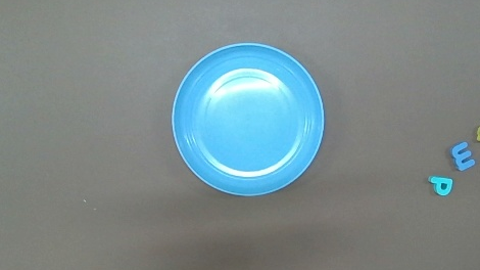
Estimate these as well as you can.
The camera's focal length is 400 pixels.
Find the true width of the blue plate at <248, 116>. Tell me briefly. About 19.7 centimeters, judging by the image.
